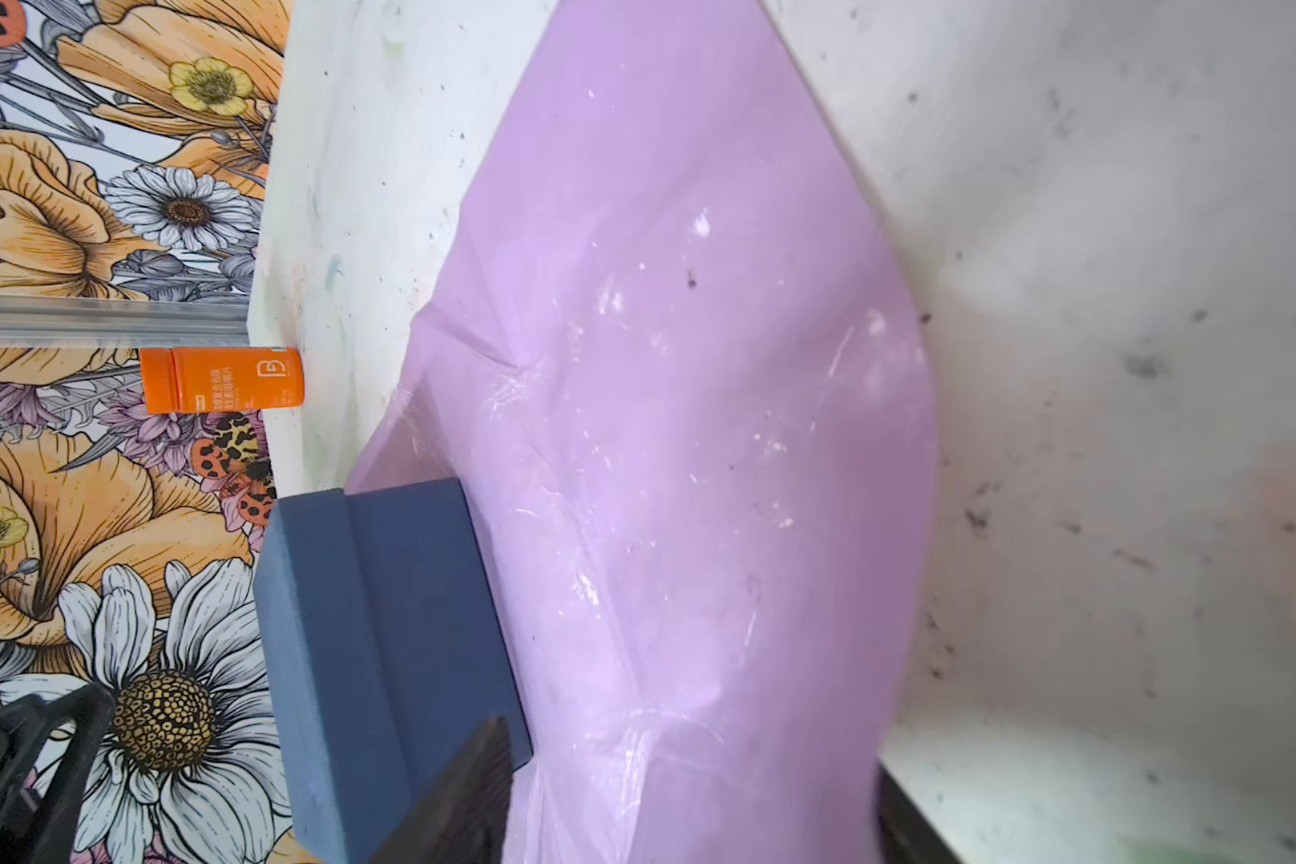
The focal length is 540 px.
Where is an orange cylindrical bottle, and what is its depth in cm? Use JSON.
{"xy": [191, 381], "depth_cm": 44.3}
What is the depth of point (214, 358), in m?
0.456
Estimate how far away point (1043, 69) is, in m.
0.087
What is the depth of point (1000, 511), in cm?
9.8
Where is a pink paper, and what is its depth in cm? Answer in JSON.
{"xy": [668, 384], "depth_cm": 15.4}
